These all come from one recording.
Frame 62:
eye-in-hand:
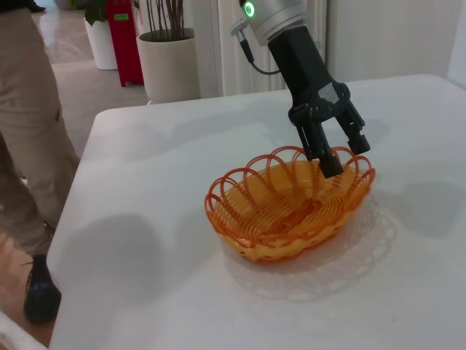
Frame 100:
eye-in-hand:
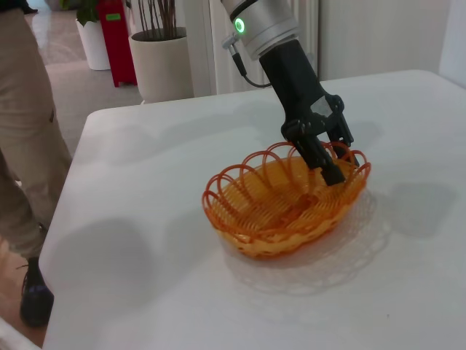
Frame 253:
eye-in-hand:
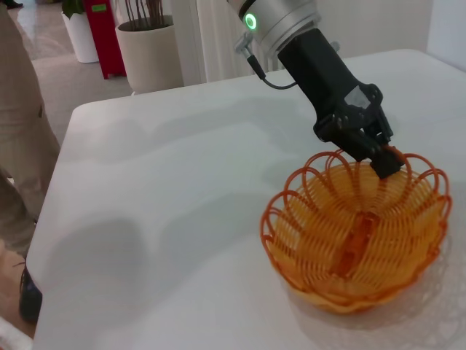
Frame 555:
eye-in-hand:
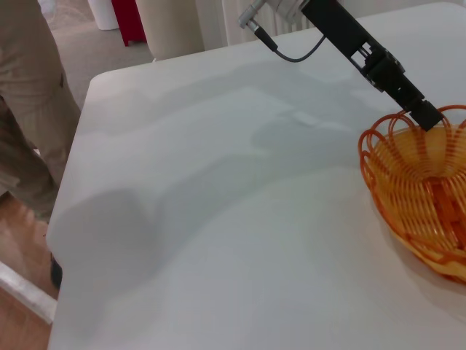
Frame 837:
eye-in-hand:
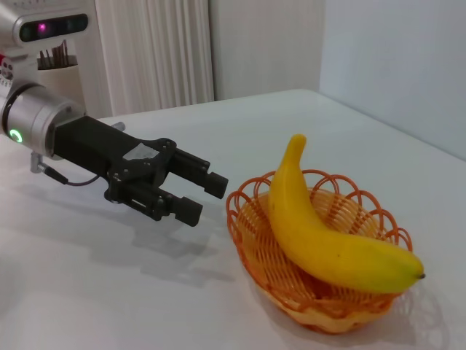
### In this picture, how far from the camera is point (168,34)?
159cm

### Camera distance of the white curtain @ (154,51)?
161cm

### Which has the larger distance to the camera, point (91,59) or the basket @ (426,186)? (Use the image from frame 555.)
point (91,59)

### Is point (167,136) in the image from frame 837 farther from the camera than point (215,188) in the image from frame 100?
yep

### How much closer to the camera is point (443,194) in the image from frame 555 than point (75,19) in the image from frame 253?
250cm

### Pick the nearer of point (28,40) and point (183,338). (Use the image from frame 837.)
point (183,338)

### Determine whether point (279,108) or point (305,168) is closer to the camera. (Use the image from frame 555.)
point (305,168)

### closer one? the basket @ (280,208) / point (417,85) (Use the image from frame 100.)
the basket @ (280,208)

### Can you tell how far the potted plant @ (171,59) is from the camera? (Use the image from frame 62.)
200cm

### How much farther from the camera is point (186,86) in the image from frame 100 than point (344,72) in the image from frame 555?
152cm

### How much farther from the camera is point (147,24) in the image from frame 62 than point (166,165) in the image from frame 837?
206cm

